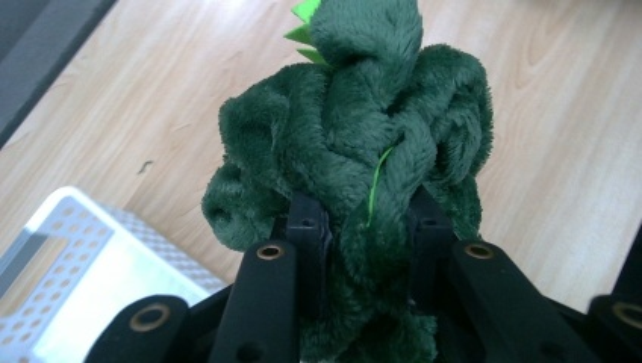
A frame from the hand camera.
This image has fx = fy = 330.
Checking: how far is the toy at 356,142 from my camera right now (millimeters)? Approx. 76 mm.
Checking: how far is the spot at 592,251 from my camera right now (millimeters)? Approx. 270 mm.
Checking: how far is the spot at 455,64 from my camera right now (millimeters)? Approx. 87 mm.
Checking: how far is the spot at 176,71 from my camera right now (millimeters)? Approx. 367 mm.
